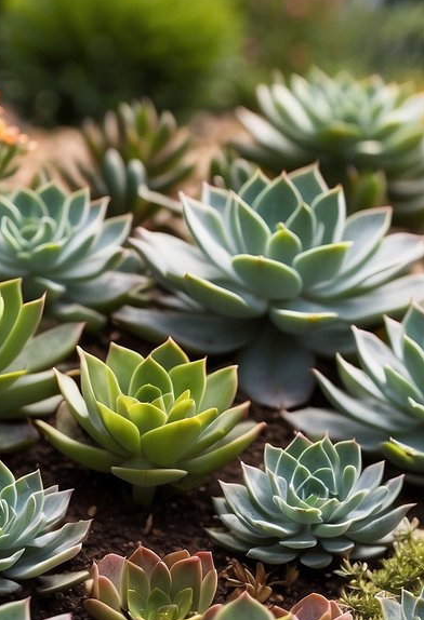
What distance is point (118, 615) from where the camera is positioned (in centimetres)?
219

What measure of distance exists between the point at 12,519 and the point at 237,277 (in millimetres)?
790

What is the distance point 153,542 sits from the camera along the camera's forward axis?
8.32ft

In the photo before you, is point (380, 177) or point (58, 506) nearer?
point (58, 506)

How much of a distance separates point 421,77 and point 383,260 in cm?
520

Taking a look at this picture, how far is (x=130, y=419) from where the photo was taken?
243cm

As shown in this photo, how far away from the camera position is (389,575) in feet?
7.98

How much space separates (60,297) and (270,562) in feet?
2.80

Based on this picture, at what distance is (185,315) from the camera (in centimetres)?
298

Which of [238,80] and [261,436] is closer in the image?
[261,436]

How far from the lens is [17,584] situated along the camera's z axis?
226cm

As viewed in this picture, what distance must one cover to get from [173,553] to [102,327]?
0.91m

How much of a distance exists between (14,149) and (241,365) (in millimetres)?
820

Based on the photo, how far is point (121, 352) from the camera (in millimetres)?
2545

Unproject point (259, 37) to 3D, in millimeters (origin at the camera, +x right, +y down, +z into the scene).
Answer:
(283, -1648, 8137)

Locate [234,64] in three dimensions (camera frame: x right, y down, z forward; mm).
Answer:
(106, -1182, 6488)

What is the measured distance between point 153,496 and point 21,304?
444 mm

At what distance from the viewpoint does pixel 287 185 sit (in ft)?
9.80

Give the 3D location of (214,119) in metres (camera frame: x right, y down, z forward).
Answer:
(0.01, -0.93, 6.56)

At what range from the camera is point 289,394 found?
9.41 ft

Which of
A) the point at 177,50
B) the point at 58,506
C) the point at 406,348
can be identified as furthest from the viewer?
the point at 177,50

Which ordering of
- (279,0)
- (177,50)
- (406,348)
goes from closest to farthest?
1. (406,348)
2. (177,50)
3. (279,0)
